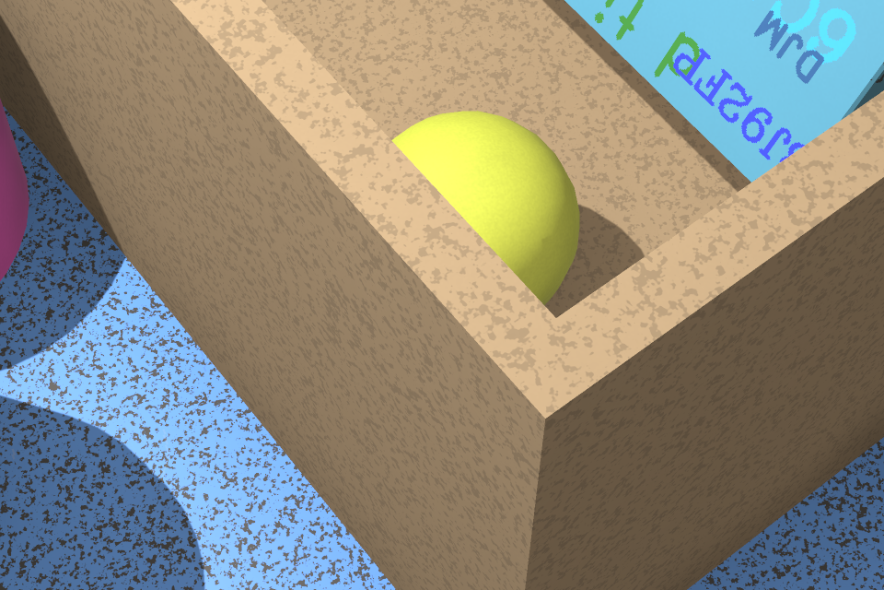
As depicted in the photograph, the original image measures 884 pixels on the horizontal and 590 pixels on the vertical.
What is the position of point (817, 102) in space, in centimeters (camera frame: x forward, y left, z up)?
(42.2, -8.4, 4.3)

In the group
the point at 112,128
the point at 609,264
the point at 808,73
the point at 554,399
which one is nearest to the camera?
the point at 554,399

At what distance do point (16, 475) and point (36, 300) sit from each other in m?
0.053

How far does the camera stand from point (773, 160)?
432 mm

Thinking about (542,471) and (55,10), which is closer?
(542,471)

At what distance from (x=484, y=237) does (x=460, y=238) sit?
13.2 cm

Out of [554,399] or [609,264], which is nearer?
[554,399]

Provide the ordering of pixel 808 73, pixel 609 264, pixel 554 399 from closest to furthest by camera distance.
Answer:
pixel 554 399 < pixel 808 73 < pixel 609 264

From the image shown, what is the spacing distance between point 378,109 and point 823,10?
0.168m

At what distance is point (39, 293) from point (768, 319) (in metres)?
0.240

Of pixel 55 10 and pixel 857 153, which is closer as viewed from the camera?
pixel 857 153

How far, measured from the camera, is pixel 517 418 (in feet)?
1.070

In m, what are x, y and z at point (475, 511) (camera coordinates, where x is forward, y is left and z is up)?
(0.380, -0.007, -0.043)

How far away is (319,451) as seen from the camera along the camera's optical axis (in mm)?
464

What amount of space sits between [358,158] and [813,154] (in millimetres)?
82

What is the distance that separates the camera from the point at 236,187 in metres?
0.393

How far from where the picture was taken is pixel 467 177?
18.34 inches

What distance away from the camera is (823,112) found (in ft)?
1.383

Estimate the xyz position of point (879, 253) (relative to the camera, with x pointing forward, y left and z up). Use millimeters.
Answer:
(373, -86, 8)

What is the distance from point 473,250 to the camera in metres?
0.331

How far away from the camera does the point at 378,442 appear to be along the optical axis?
16.26 inches

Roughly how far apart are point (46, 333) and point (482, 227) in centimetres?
13.2

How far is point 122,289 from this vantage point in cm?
52.3
